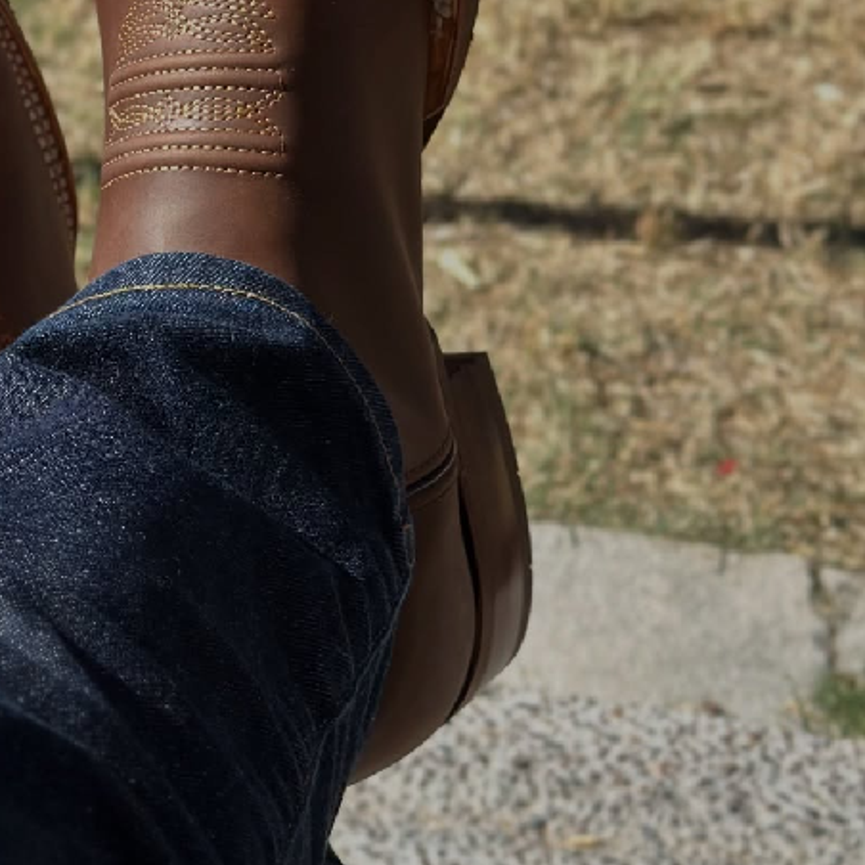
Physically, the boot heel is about 0.073 meters in length.
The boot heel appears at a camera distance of 0.655 meters.
